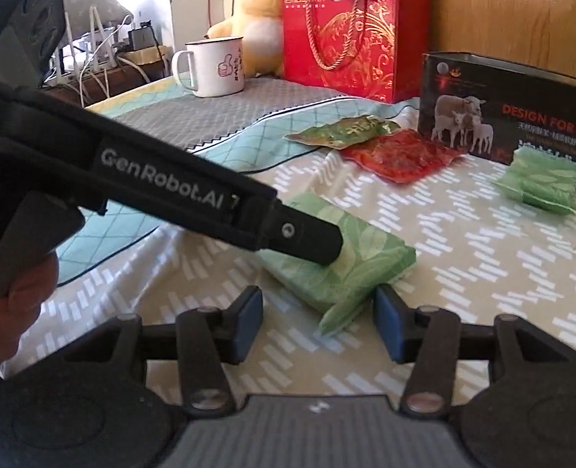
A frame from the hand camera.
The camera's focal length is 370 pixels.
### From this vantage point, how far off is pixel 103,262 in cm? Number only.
20.6

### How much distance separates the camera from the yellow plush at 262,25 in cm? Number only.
52.8

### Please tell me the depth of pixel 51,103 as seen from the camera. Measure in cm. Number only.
7.4

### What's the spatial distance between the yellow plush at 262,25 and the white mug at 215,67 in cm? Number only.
12.5

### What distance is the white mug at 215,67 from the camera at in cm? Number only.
48.4

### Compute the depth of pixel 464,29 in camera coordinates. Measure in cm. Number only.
41.4

